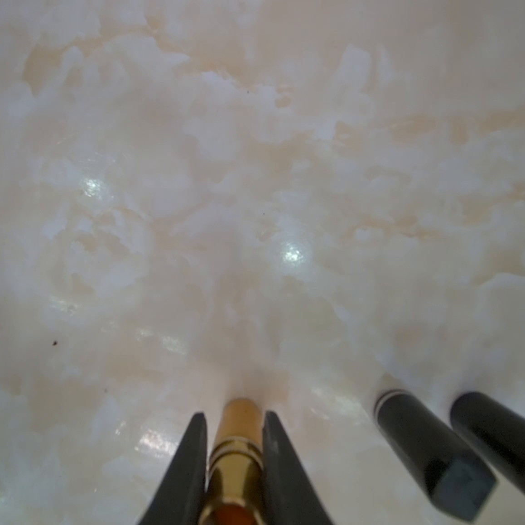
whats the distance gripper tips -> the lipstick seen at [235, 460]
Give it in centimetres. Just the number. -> 1.0
